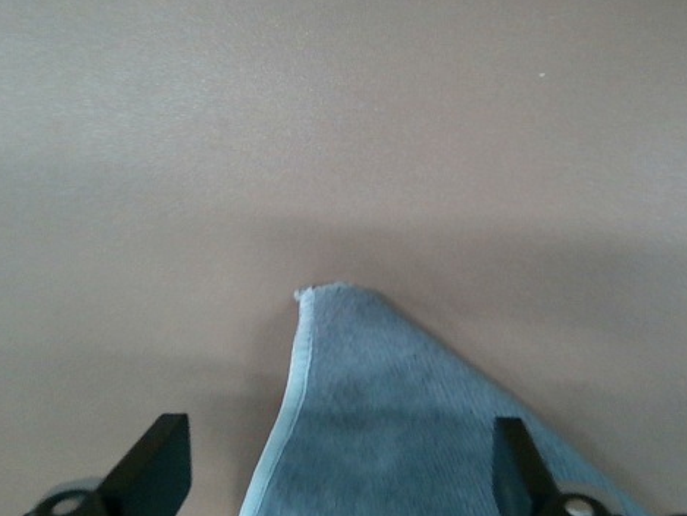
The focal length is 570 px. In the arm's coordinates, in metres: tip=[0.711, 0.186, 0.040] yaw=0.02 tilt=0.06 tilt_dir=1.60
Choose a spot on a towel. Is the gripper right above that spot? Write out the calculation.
Towel: pixel (372, 478)
Going straight down, the gripper lands at: (353, 390)
Error right in the picture ≈ 0.006 m
Error up in the picture ≈ -0.034 m
Picture right, in the arm's axes = (cos(yaw), sin(yaw)) = (cos(0.02), sin(0.02)) = (1.000, 0.020)
Picture up, in the arm's axes = (-sin(yaw), cos(yaw)) = (-0.020, 1.000)
Move = error right * picture right + error up * picture up = 0.006 * (1.000, 0.020) + (-0.034) * (-0.020, 1.000) = (0.007, -0.034) m
New position = tip + move = (0.711, 0.186) + (0.007, -0.034) = (0.718, 0.152) m
Length of the move = sqrt(0.007^2 + (-0.034)^2) = 0.035 m
Lined up (within 0.02 m)? 0.035 >= 0.02, so no
